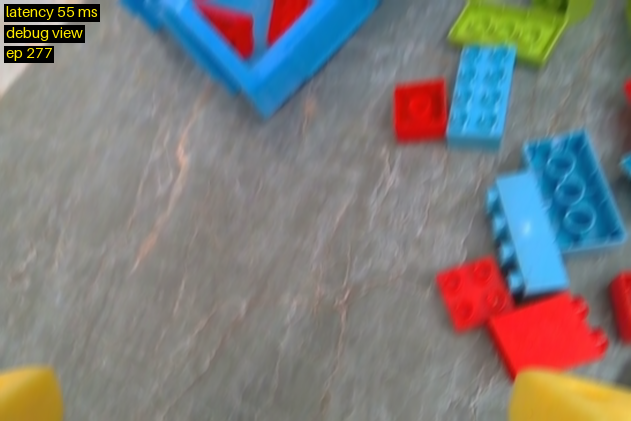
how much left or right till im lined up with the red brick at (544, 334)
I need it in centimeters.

Right 12.1 centimetres

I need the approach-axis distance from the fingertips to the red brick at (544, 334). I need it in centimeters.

About 9.9 centimetres

